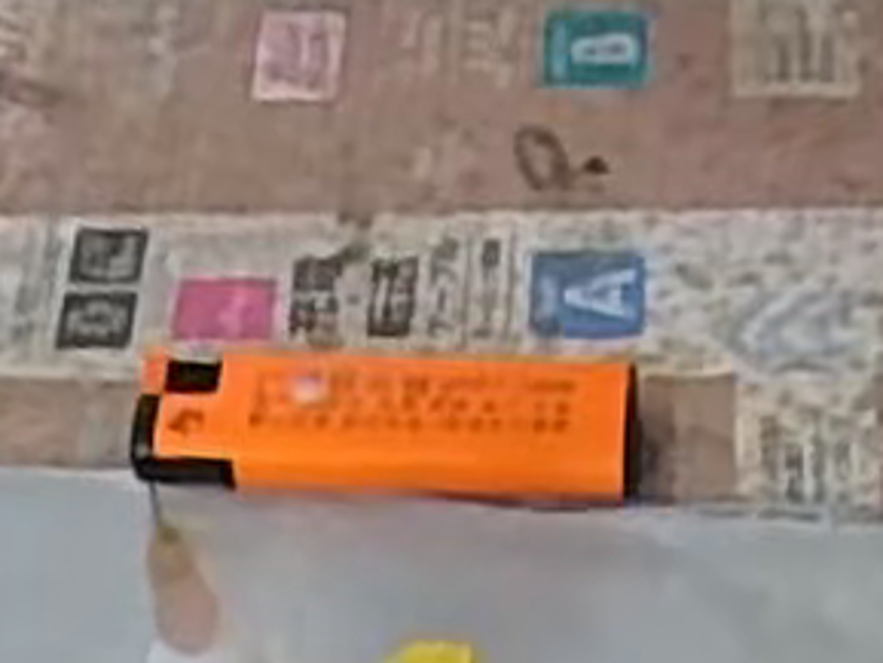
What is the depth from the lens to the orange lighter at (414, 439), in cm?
38.3
